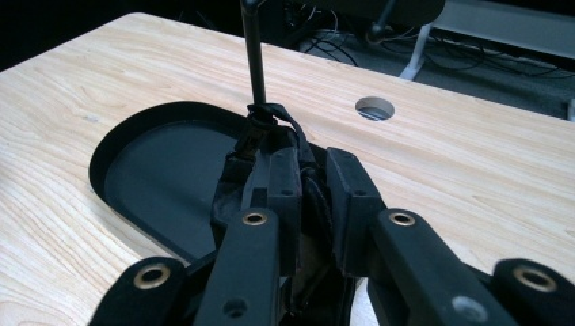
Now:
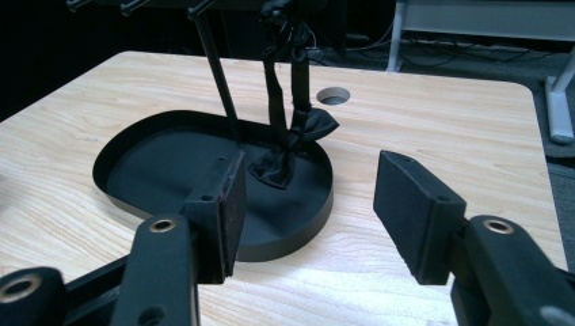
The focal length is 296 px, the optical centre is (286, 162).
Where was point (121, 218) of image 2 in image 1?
[118, 229]
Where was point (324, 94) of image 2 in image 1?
[363, 103]
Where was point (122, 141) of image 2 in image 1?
[127, 130]
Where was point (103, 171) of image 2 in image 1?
[102, 164]
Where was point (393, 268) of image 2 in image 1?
out of view
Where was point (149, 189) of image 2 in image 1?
[155, 196]
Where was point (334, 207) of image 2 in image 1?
hidden
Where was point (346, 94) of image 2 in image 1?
[389, 108]
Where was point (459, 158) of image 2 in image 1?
[522, 214]
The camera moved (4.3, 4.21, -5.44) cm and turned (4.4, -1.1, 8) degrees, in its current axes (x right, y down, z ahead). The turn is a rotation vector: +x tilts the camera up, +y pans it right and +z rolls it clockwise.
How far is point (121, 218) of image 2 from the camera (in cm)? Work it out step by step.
In image 1: (118, 229)
Lens distortion: small
Without the rotation = (118, 229) rotated by (-4.4, 1.1, -8) degrees = (134, 275)
Disparity in y = 275 − 218 = 57 px
Pixels from centre = 275 − 162 = 113 px
Depth = (focal length × move down − pixels from centre × move ahead) ÷ disparity = (296 × 4.21 − 113 × (-5.44)) ÷ 57 = (1246.16 − (-614.72)) ÷ 57 = 1860.88 ÷ 57 = 32.6 cm
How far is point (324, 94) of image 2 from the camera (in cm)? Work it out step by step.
In image 1: (363, 103)
Lens distortion: small
Without the rotation = (363, 103) rotated by (-4.4, 1.1, -8) degrees = (361, 116)
Disparity in x = 361 − 324 = 37 px
Pixels from centre = 361 − 286 = 75 px
Depth = (focal length × move right − pixels from centre × move ahead) ÷ disparity = (296 × 4.3 − 75 × (-5.44)) ÷ 37 = (1272.8 − (-408)) ÷ 37 = 1680.8 ÷ 37 = 45.4 cm
